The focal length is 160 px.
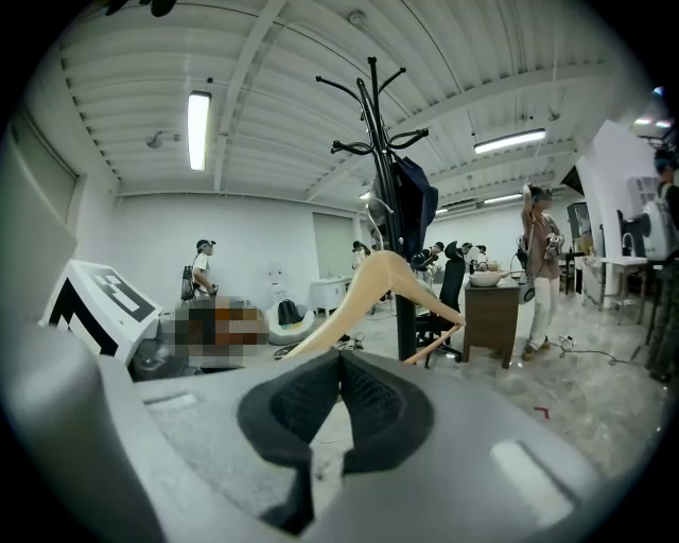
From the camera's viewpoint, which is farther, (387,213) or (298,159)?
(298,159)

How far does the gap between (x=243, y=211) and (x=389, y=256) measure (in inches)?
139.16

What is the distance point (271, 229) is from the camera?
3176 mm

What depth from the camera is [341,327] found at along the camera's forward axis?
148mm

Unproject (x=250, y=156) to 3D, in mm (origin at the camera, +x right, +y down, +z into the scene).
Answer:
(-1405, -1814, 2015)

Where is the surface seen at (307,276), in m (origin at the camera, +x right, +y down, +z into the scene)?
(-0.750, 0.111, 3.590)

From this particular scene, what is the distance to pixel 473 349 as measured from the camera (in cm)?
129.4

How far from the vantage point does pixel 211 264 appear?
2458 mm

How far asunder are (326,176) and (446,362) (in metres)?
3.54

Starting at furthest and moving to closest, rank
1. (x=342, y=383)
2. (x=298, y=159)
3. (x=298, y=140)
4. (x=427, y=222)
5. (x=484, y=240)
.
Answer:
(x=484, y=240) → (x=298, y=159) → (x=298, y=140) → (x=427, y=222) → (x=342, y=383)

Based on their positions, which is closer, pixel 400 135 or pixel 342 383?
pixel 342 383

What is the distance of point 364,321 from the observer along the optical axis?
2990mm

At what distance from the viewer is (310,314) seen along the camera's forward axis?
9.120 ft

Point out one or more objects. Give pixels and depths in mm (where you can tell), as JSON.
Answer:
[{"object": "hanger", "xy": [373, 288]}, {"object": "stand", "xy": [402, 317], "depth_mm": 395}]

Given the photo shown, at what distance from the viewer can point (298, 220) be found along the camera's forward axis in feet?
11.71

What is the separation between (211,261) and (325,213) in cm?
284.4

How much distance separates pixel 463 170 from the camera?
2.61m

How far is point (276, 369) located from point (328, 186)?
3.41 metres
